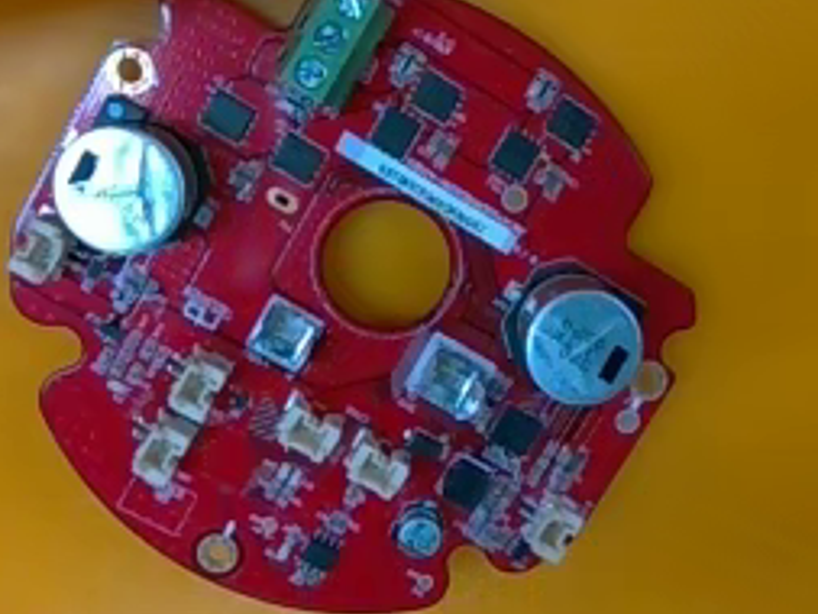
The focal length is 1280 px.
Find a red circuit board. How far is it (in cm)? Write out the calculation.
Position in the image: (240, 505)
Opposite edges: (72, 122), (615, 467)
Apparent size = √((615 - 72)² + (467 - 122)²) = 643 px
Real size ≈ 9.0 cm
Distance from the camera = focal length · real size / apparent size = 1280 · 9.0 / 643 = 17.9 cm
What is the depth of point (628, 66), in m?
0.178
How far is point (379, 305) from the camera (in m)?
0.184
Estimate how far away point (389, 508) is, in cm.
18.9
